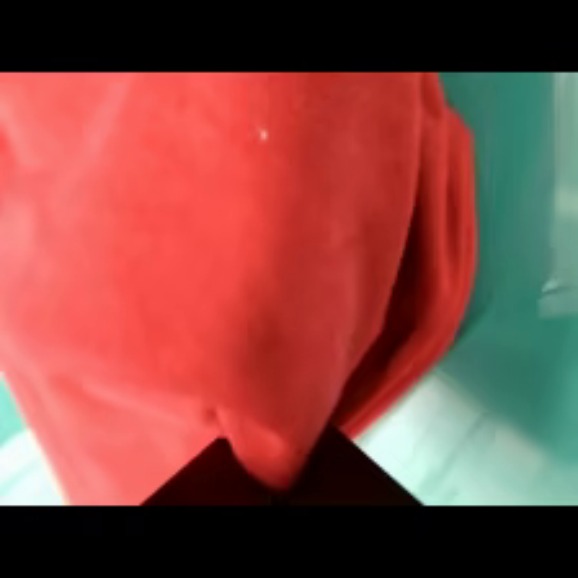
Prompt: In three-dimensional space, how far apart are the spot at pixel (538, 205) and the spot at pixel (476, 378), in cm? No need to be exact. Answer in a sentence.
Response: Measured in 3D, the distance from the spot at pixel (538, 205) to the spot at pixel (476, 378) is 5 centimetres.

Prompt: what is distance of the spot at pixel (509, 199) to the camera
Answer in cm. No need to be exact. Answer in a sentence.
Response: From the viewpoint of this photo, the spot at pixel (509, 199) is 14 centimetres away.

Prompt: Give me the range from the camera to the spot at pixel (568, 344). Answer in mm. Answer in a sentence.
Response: The spot at pixel (568, 344) has a depth from the camera of 139 millimetres.

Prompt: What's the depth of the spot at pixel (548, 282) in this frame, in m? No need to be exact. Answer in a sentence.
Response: Along the camera's viewing axis, the spot at pixel (548, 282) is 0.14 metres out.

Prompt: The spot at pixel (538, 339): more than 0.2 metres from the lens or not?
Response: No.

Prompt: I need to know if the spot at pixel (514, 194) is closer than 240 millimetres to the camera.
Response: Yes.

